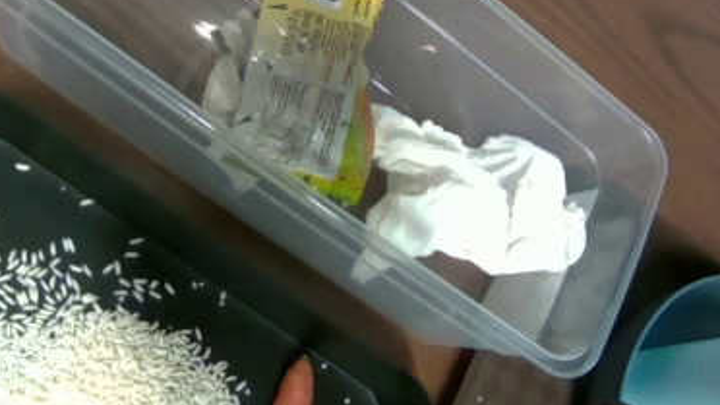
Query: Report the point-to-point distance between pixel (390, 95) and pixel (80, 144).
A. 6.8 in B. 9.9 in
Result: A
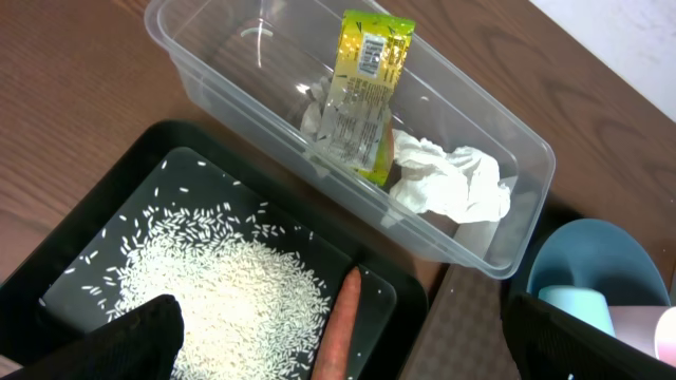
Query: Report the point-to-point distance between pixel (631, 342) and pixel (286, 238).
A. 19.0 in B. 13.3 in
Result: B
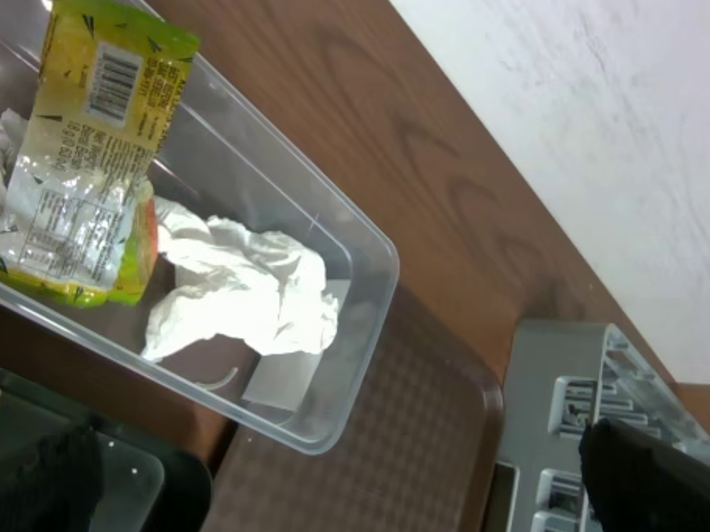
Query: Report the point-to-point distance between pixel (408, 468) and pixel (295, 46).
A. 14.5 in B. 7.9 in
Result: A
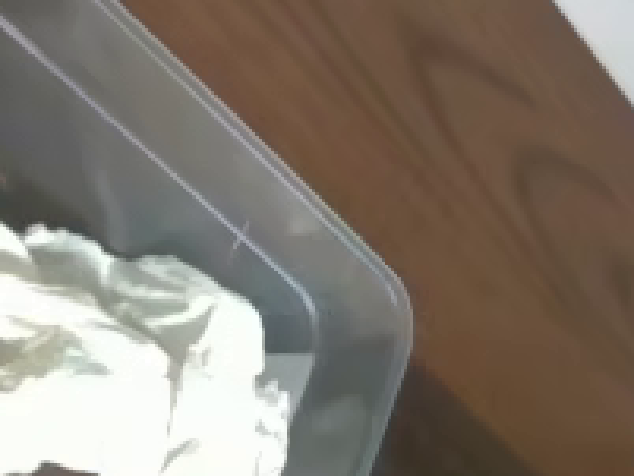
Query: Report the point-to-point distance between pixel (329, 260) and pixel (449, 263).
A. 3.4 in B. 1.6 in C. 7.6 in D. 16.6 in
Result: C
